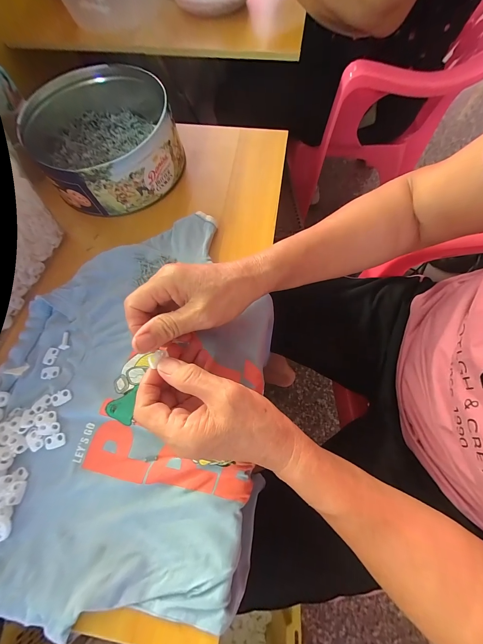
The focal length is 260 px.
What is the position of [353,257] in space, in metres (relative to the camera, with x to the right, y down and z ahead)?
(0.125, -0.073, 0.296)

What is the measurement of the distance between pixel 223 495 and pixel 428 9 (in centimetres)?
83.1

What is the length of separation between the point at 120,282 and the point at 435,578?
393 mm

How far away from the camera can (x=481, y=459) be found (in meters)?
0.207

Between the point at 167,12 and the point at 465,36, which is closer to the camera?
the point at 167,12

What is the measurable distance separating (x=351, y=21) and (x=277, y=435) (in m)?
0.690

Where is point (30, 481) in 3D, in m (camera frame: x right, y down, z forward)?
(-0.195, 0.147, 0.244)

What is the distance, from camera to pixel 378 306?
0.390 metres

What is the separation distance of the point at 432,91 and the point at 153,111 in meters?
0.549

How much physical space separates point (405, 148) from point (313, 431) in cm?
82.3

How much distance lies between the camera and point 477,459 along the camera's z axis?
0.211 meters

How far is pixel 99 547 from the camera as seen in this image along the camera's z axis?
0.728 ft

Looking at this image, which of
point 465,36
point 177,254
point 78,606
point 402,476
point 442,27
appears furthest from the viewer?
point 465,36

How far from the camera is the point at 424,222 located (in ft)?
0.915

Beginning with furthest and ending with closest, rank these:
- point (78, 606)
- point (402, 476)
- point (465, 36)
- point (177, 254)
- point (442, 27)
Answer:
1. point (465, 36)
2. point (442, 27)
3. point (402, 476)
4. point (177, 254)
5. point (78, 606)

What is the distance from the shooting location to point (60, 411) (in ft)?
0.867

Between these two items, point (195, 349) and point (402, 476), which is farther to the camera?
point (402, 476)

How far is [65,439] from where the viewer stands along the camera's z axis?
25.7 centimetres

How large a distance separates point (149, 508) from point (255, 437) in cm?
12.4

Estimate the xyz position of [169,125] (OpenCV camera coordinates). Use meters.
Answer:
(-0.091, -0.247, 0.333)

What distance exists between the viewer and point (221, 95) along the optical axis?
2.295 feet

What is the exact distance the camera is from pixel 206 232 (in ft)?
1.100
